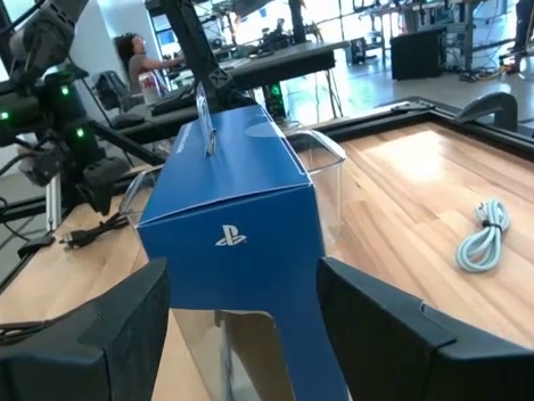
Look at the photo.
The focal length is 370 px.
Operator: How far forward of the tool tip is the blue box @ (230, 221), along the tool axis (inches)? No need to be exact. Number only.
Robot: 1
